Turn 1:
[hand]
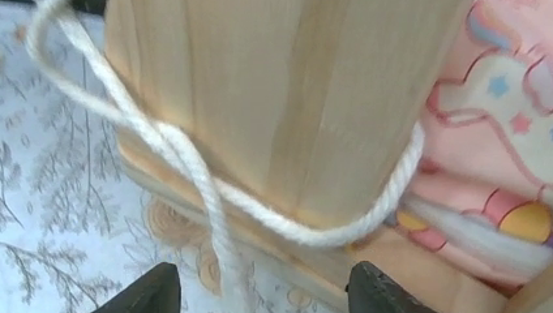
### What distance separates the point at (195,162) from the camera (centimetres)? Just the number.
17.2

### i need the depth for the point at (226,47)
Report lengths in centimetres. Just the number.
13.8

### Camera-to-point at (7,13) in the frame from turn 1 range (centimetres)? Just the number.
39.2

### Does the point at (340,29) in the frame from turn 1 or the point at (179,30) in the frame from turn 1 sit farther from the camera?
point at (179,30) in the frame from turn 1

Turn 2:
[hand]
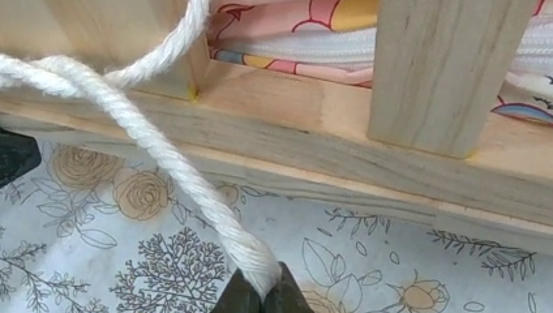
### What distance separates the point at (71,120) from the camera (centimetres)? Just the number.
18.5

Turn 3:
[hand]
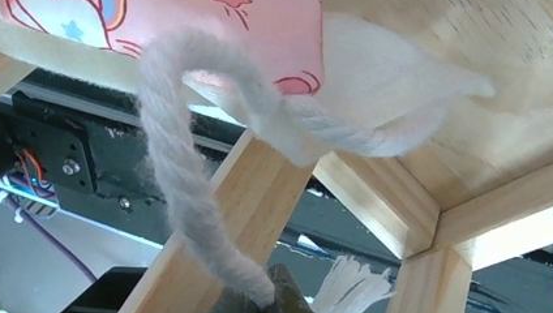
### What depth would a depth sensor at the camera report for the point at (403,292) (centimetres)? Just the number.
22.1

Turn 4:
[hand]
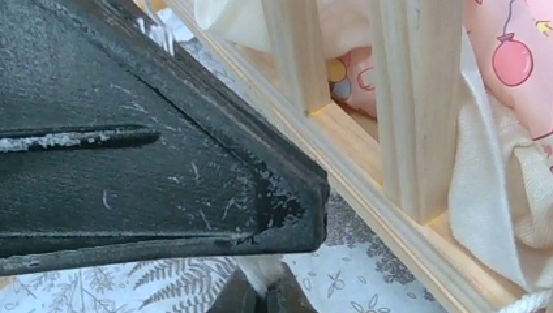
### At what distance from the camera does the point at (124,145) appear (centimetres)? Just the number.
10.4

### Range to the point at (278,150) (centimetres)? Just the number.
10.6

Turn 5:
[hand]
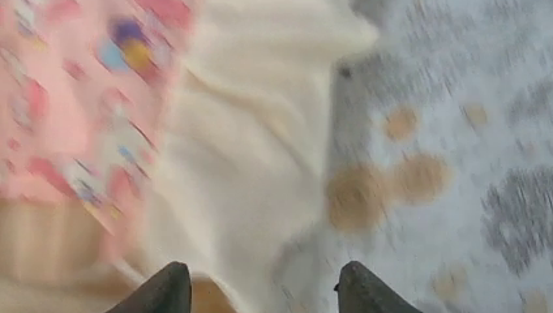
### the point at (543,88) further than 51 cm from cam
nope

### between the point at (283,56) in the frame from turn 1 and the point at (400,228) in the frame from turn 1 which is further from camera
point at (400,228) in the frame from turn 1

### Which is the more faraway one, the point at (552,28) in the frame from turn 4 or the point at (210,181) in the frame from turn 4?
point at (552,28) in the frame from turn 4

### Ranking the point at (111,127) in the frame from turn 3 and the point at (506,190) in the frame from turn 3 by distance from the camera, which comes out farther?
point at (111,127) in the frame from turn 3

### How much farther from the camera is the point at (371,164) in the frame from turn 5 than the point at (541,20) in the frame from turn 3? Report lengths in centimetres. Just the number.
17.5

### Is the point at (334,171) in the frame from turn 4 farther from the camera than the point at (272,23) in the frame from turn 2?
yep

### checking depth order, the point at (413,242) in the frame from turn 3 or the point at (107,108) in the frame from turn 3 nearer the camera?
point at (413,242) in the frame from turn 3

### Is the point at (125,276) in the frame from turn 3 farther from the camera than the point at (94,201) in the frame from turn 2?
nope

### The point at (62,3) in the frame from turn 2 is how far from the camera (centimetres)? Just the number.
13.4

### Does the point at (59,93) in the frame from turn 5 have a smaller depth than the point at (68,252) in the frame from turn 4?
nope

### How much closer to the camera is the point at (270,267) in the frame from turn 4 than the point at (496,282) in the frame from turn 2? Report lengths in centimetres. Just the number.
12.6

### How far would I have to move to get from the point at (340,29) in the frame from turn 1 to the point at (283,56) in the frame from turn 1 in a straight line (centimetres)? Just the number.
1.8

